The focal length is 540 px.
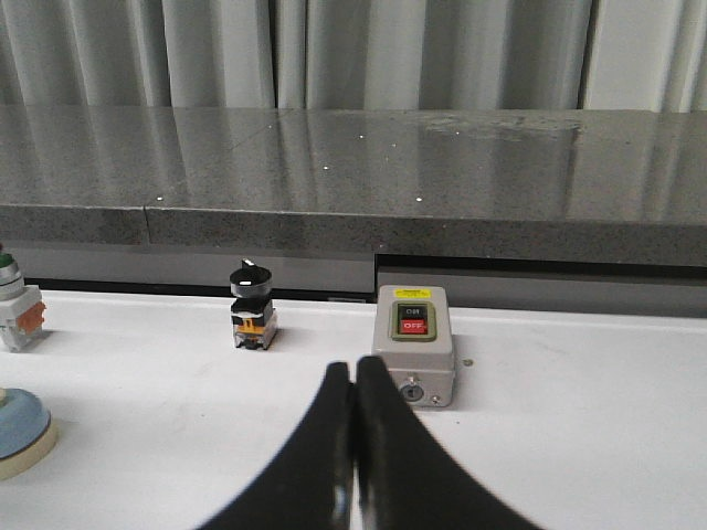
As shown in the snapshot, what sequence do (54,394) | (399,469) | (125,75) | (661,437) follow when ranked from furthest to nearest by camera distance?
1. (125,75)
2. (54,394)
3. (661,437)
4. (399,469)

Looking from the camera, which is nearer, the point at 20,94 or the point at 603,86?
the point at 603,86

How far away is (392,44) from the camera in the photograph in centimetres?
105.6

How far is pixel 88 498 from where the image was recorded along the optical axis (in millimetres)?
330

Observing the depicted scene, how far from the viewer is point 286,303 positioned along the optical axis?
54.9 cm

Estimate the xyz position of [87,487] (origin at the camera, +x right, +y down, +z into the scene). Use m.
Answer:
(-0.161, 0.145, 0.338)

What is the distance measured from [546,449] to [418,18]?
84.9 centimetres

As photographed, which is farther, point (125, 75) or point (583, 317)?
point (125, 75)

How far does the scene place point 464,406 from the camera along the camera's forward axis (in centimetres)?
40.2

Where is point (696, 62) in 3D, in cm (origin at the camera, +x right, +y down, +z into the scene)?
(60.0, -32.9, 94.9)

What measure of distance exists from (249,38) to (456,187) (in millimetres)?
641

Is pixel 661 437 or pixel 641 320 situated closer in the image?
pixel 661 437

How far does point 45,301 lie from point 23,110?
646mm

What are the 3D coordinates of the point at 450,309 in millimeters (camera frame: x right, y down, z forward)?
(98, 56, 534)

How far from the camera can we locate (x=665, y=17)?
0.947m

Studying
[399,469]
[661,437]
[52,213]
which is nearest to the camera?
[399,469]

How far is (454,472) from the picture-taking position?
0.072 meters

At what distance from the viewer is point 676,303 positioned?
0.513m

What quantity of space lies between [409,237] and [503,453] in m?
0.210

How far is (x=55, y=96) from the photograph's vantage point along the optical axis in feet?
3.884

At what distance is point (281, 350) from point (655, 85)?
2.930 ft

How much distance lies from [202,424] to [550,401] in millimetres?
255

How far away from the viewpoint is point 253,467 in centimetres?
35.2
